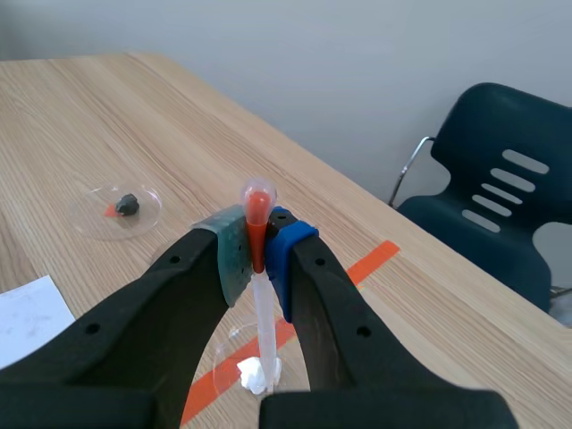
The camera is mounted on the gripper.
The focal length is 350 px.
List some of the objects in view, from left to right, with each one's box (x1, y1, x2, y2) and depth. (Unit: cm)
- white paper sheet: [0, 275, 74, 369], 28.0 cm
- clear petri dish: [69, 183, 162, 240], 37.6 cm
- small orange piece: [103, 204, 120, 217], 38.6 cm
- dark gray stone: [115, 194, 139, 216], 37.7 cm
- orange tape strip: [181, 241, 399, 425], 26.1 cm
- clear petri dish: [211, 315, 309, 423], 29.6 cm
- white crumpled paper: [237, 357, 282, 395], 27.0 cm
- small orange piece: [245, 191, 273, 273], 9.6 cm
- dark green chair: [390, 83, 572, 312], 87.4 cm

